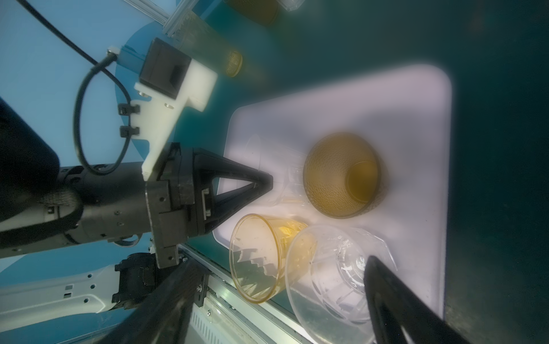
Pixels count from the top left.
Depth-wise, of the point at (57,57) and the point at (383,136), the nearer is the point at (383,136).
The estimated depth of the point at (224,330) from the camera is 35.5 cm.
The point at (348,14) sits 29.7 cm from the camera.
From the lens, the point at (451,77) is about 19.8 cm away.
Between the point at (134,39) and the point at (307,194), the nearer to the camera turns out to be the point at (307,194).
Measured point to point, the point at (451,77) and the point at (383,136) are 8.2 cm apart.
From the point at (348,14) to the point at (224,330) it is 54.5 cm.
